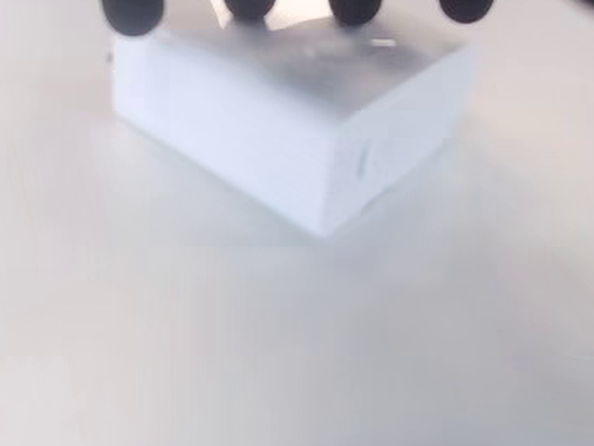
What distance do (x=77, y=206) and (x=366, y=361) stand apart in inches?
2.61

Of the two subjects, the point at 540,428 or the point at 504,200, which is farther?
the point at 504,200

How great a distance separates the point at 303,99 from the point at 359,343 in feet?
0.15

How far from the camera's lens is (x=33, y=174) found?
0.481 ft

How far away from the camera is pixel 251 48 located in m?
0.14

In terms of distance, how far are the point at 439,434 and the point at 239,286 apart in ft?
0.15

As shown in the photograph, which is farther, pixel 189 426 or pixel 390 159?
pixel 390 159

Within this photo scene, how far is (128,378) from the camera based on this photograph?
0.366 feet

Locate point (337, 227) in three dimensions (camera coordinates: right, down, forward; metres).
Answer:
(0.008, 0.001, 0.144)

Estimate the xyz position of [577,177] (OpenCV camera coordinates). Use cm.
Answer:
(7.0, -1.1, 16.8)

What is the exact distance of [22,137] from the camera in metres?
0.16

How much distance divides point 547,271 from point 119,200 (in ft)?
0.29

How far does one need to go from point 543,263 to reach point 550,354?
0.083ft

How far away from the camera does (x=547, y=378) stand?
118mm

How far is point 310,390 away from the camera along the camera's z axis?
114 mm

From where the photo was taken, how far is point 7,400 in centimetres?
10.5

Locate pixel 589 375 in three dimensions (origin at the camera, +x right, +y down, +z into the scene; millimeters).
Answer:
(53, 28, 120)

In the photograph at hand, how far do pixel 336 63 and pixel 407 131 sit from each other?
2.2cm

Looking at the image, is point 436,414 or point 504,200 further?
point 504,200

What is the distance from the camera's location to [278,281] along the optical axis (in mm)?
131

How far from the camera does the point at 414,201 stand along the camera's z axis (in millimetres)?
153
